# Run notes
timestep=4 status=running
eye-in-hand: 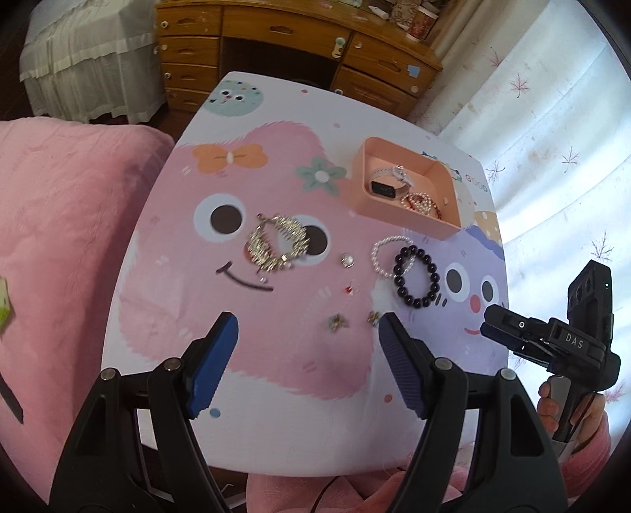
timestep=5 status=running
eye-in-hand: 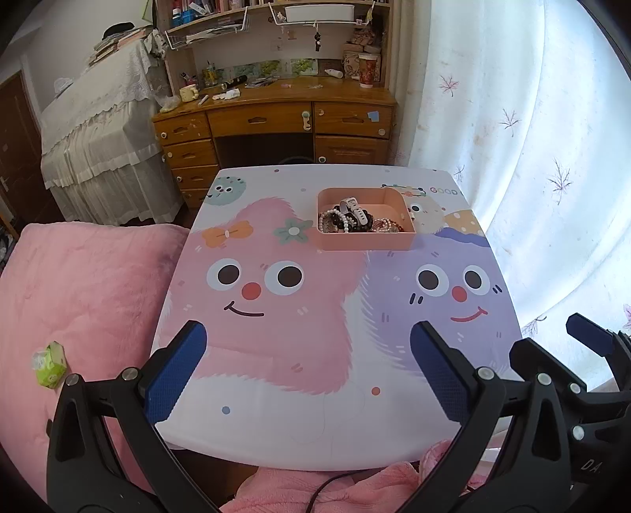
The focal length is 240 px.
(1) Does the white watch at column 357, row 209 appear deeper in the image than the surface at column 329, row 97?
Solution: no
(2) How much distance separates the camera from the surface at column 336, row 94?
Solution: 34.7 inches
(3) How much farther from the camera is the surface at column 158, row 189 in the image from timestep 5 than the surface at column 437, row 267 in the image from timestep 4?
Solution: 35.0 inches
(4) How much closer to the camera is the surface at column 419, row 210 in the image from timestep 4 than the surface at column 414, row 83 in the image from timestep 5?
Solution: 9.7 inches
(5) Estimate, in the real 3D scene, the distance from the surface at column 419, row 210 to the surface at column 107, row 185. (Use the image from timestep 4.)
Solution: 25.6 inches
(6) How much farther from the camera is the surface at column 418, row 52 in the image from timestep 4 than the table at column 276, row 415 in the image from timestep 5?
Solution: 13.0 inches
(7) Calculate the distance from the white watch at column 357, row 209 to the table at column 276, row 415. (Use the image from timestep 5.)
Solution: 14.6 inches
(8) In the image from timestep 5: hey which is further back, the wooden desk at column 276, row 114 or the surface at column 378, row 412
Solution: the wooden desk at column 276, row 114
